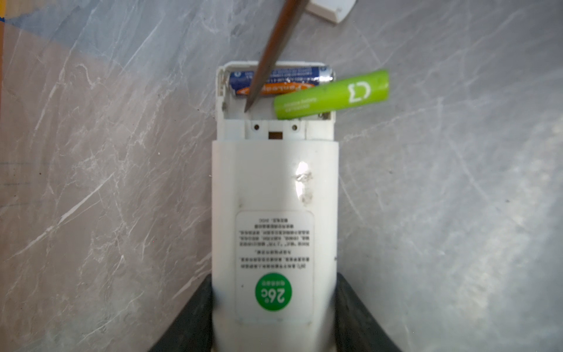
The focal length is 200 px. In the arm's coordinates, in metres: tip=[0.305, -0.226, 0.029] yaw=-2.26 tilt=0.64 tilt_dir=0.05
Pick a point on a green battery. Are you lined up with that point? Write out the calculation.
Green battery: pixel (364, 89)
Spot straight below the gripper: (272, 286)
Offset right in the image ≈ 0.040 m
Offset up in the image ≈ 0.080 m
Image right, in the arm's axes = (cos(yaw), sin(yaw)) = (cos(-2.26), sin(-2.26)) = (-0.636, -0.772)
Image up, in the arm's axes = (-sin(yaw), cos(yaw)) = (0.772, -0.636)
Move = offset right · image right + offset up · image up = 0.040 · (-0.636, -0.772) + 0.080 · (0.772, -0.636) = (0.036, -0.082) m
Goal = tip + move = (0.305, -0.226) + (0.036, -0.082) = (0.341, -0.308) m
Distance to move = √(0.036² + (-0.082)²) = 0.090 m
Lined up (within 0.02 m)? 0.090 ≥ 0.02, so no
